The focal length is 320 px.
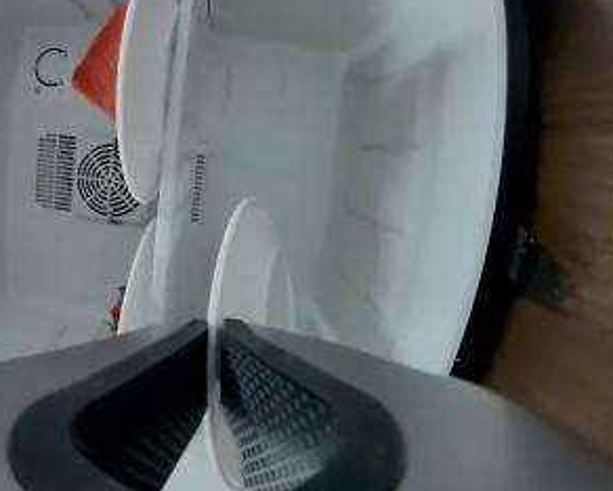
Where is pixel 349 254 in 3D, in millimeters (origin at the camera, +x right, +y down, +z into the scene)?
(43, 10, 327)

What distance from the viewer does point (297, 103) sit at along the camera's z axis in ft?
1.07

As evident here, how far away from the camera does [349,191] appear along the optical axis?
1.087 ft

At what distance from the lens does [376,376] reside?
86 millimetres

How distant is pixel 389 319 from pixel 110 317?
30.6 centimetres

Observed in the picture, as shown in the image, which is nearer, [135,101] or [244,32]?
[135,101]

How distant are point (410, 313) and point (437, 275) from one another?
37 mm

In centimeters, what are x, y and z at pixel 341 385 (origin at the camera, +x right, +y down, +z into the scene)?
(0.9, 3.4, 7.9)

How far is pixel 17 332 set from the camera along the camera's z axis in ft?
0.84

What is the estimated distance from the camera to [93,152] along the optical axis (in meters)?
0.28

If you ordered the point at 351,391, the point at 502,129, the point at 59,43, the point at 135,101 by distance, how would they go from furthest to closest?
the point at 59,43
the point at 502,129
the point at 135,101
the point at 351,391

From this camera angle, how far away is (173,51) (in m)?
0.14

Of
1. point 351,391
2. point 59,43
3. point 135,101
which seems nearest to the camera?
point 351,391

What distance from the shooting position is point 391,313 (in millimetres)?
251

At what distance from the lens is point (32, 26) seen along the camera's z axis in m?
0.20

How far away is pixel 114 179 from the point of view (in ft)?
0.95

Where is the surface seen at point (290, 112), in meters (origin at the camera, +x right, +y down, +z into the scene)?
(-0.013, -0.145, 0.328)

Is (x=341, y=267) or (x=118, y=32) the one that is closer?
(x=118, y=32)

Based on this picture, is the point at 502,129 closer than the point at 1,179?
Yes

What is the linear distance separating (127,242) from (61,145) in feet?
0.44

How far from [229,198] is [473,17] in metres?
0.28

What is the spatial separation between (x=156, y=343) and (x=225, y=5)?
0.868ft
